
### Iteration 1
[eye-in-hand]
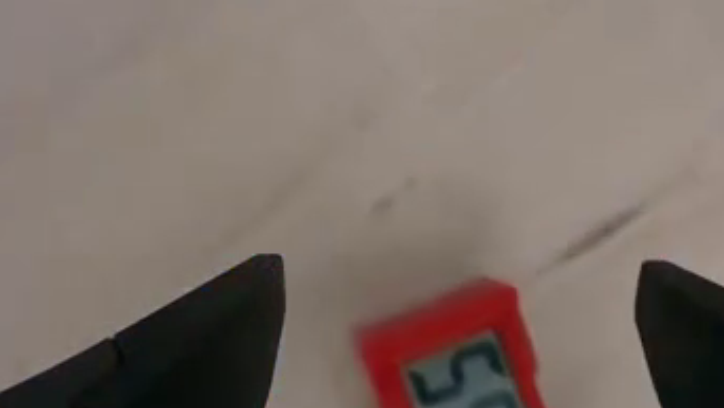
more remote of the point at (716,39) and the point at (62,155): point at (716,39)
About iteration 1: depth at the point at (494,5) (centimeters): 15.5

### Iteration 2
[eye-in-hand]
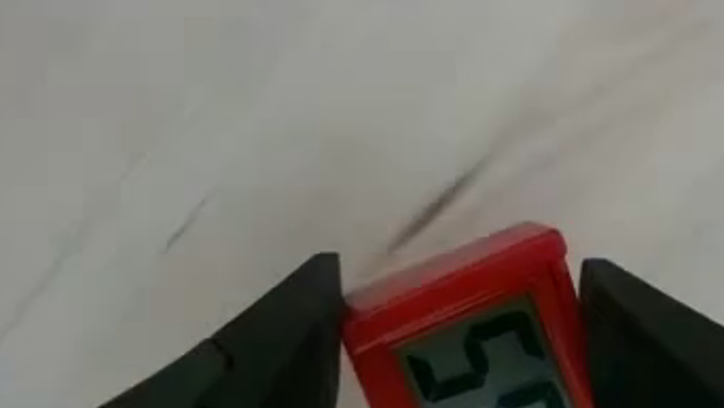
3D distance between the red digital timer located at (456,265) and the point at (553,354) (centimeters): 1.8
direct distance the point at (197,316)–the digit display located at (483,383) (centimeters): 6.7

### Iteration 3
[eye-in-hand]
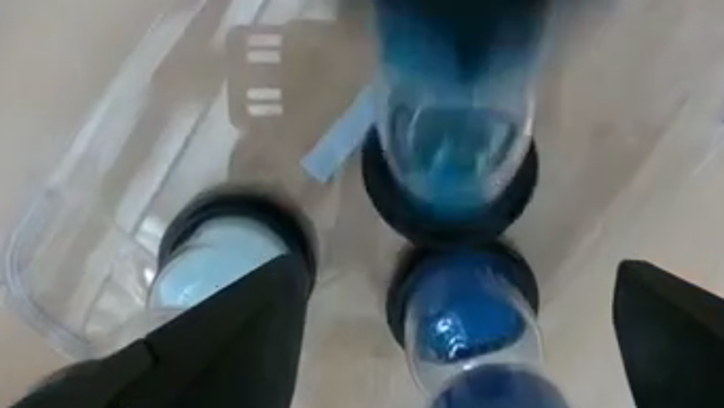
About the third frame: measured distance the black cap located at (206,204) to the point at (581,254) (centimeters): 11.4
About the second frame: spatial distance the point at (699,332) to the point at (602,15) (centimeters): 8.7
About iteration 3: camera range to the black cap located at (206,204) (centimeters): 20.3
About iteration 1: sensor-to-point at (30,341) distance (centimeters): 14.1
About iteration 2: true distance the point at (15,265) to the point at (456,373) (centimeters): 9.3
